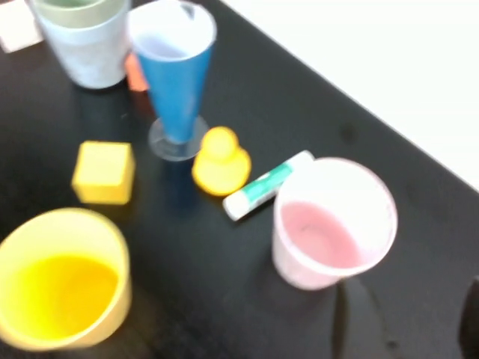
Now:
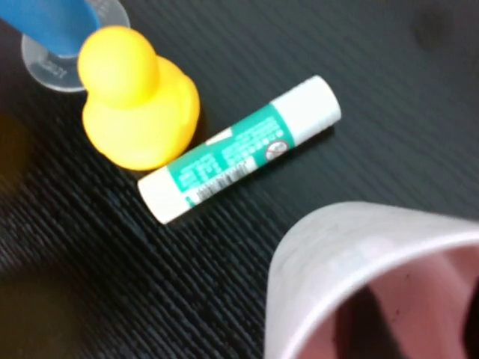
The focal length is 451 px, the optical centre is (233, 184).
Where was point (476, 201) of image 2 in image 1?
hidden
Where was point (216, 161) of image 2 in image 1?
[263, 187]
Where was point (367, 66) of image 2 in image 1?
[325, 147]
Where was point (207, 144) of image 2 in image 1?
[257, 180]
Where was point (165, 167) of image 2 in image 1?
[238, 192]
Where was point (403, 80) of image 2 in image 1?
[342, 153]
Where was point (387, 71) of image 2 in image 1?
[334, 149]
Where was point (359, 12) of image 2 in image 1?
[317, 122]
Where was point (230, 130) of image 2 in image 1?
[267, 174]
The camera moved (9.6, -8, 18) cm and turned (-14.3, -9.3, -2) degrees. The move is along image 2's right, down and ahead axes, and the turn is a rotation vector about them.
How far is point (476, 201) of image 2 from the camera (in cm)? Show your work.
Match in image 1: hidden, so can't triangulate
Estimated depth: about 20.0 cm
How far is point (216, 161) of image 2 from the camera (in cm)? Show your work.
Match in image 1: (263, 187)
Lens distortion: small
With the camera's turn undone = (263, 187) rotated by (14.3, 9.3, 2) degrees = (342, 73)
Disparity in x = 342 - 216 = 126 px
Pixels from centre = 342 - 233 = 109 px
Depth = (focal length * move right - pixels from centre * move ahead) / disparity = (451 * 9.6 - 109 * 18) / 126 = (4329.6 - 1962) / 126 = 2367.6 / 126 = 18.8 cm
